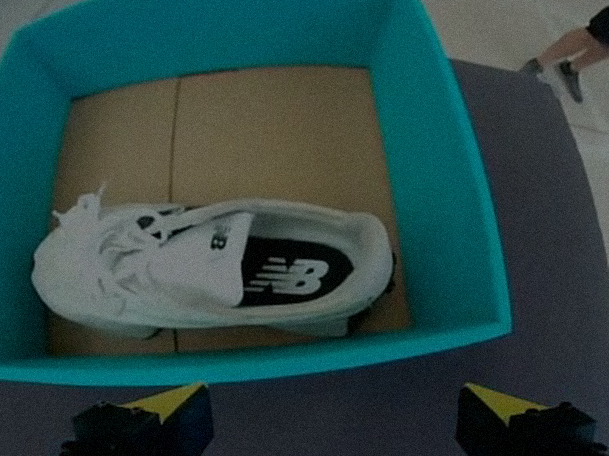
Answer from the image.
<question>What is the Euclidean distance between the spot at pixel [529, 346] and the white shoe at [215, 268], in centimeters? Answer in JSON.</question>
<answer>{"answer_cm": 32.2}</answer>
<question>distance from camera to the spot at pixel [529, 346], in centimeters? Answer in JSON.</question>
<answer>{"answer_cm": 29.4}</answer>
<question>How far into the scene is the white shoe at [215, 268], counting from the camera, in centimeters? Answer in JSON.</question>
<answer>{"answer_cm": 18.8}</answer>
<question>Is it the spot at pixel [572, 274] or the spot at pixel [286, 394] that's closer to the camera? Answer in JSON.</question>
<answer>{"answer": "spot at pixel [286, 394]"}</answer>
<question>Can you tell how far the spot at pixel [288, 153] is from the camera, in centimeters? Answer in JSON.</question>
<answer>{"answer_cm": 32.6}</answer>
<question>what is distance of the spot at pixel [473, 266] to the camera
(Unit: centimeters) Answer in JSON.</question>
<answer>{"answer_cm": 19.2}</answer>
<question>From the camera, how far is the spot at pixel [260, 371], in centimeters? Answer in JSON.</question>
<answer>{"answer_cm": 14.8}</answer>
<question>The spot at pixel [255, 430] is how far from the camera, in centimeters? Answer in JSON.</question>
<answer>{"answer_cm": 25.9}</answer>
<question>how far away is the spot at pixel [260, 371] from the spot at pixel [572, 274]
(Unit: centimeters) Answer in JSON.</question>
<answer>{"answer_cm": 38.6}</answer>
